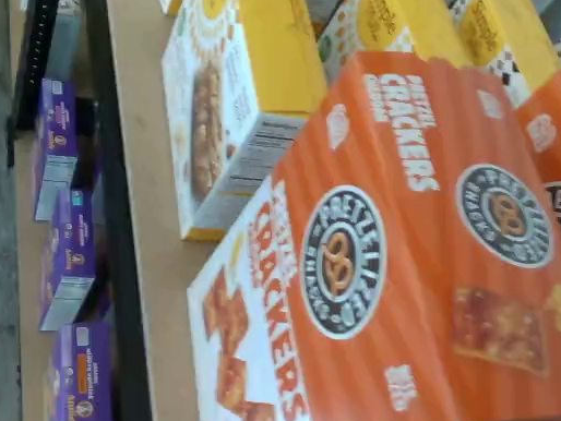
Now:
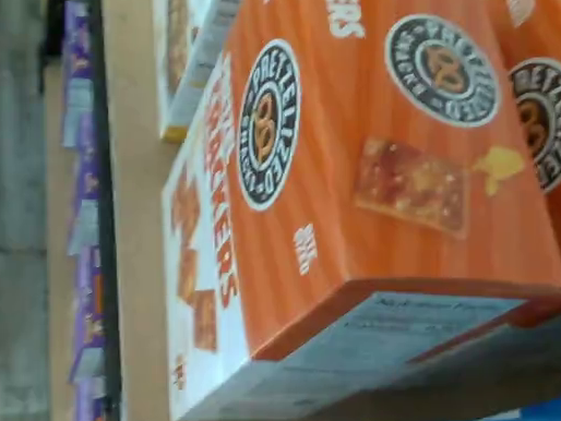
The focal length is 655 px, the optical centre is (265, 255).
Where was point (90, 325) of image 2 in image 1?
[72, 407]
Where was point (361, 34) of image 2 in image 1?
[436, 187]
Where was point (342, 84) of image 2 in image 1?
[425, 235]
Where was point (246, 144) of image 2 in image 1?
[313, 273]
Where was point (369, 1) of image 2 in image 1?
[437, 155]
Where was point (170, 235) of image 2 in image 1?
[204, 338]
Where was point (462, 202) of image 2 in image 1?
[541, 341]
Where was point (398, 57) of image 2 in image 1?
[469, 206]
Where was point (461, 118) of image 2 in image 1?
[527, 260]
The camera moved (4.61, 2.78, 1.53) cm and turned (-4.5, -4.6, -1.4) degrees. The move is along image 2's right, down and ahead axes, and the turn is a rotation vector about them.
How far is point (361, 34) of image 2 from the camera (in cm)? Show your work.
Match in image 1: (436, 187)
Lens distortion: small
With the camera's turn undone = (436, 187) rotated by (4.5, 4.6, 1.4) degrees = (498, 137)
Parallax in x = 498 - 361 = 137 px
Pixels from centre = 498 - 265 = 233 px
Depth = (focal length · move right - pixels from centre · move ahead) / parallax = (655 · 4.61 - 233 · 1.53) / 137 = (3019.55 - 356.49) / 137 = 2663.06 / 137 = 19.4 cm
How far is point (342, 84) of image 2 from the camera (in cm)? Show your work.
Match in image 1: (425, 235)
Lens distortion: small
With the camera's turn undone = (425, 235) rotated by (4.5, 4.6, 1.4) degrees = (484, 187)
Parallax in x = 484 - 342 = 142 px
Pixels from centre = 484 - 265 = 219 px
Depth = (focal length · move right - pixels from centre · move ahead) / parallax = (655 · 4.61 - 219 · 1.53) / 142 = (3019.55 - 335.07) / 142 = 2684.48 / 142 = 18.9 cm
